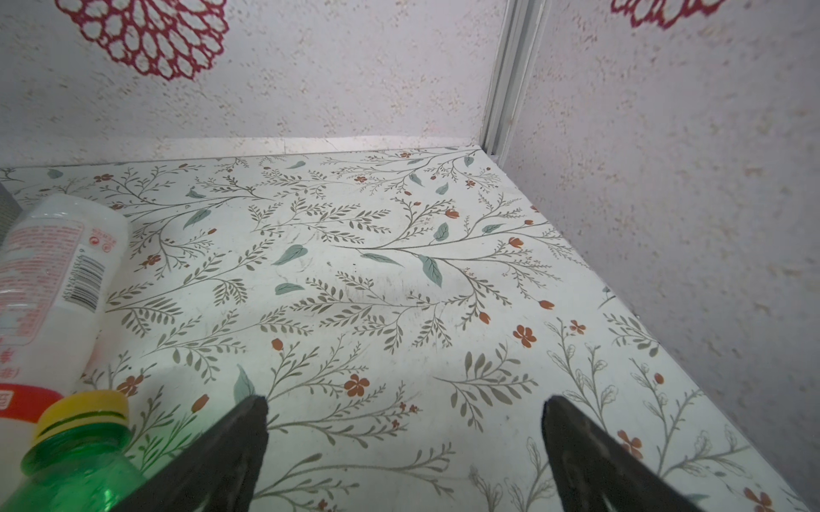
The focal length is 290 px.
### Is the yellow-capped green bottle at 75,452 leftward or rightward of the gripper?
Left

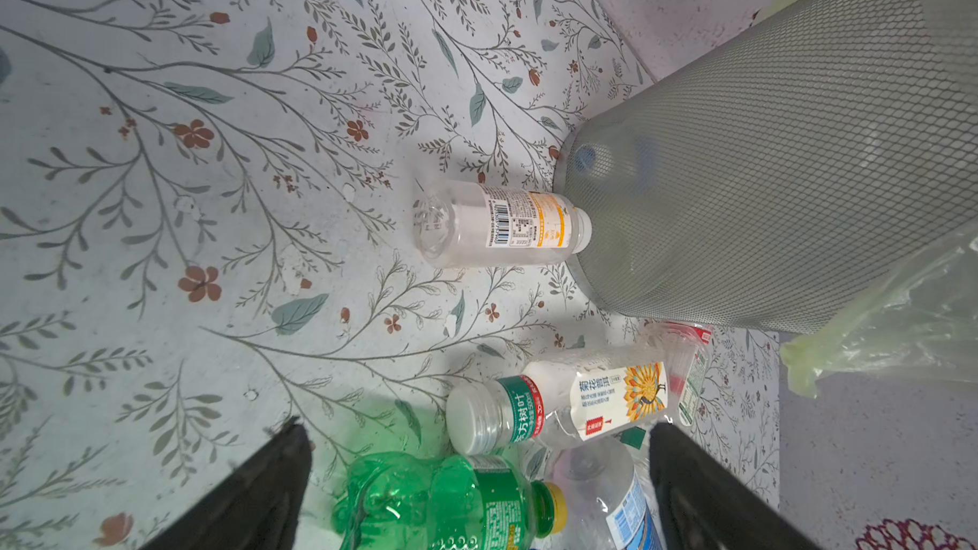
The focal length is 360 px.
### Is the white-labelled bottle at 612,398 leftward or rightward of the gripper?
Right

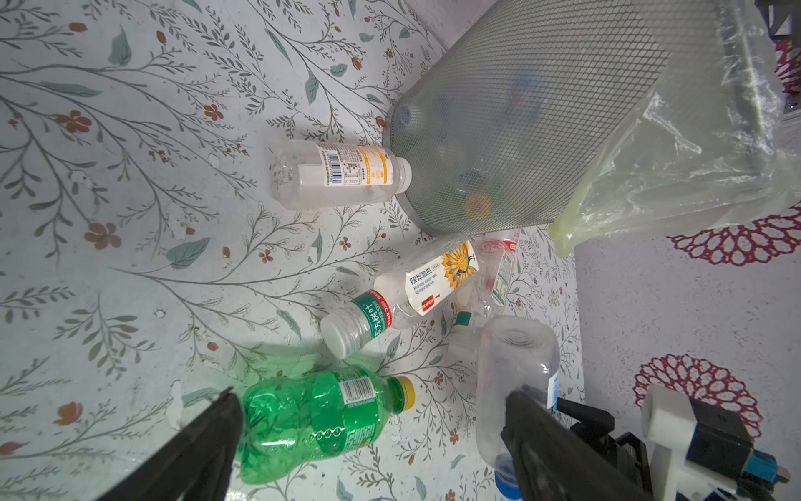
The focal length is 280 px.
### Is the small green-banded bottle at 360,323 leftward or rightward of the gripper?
Left

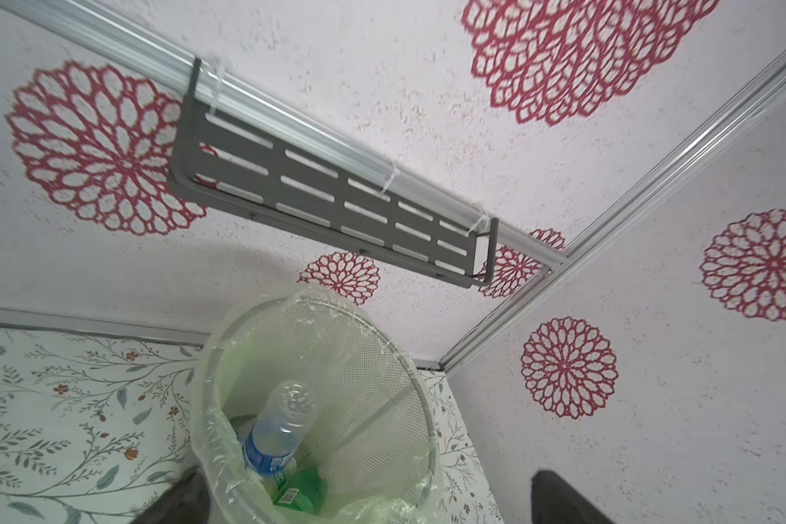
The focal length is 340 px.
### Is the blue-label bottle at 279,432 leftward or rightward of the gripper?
Left

